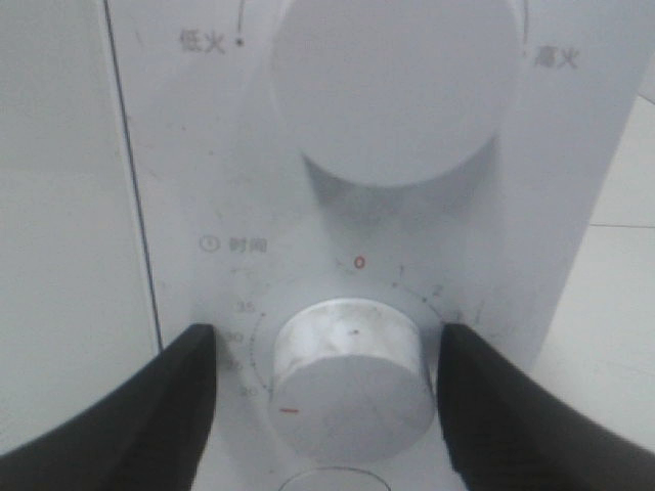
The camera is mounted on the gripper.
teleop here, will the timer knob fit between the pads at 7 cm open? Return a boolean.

True

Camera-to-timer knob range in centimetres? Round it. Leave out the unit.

11

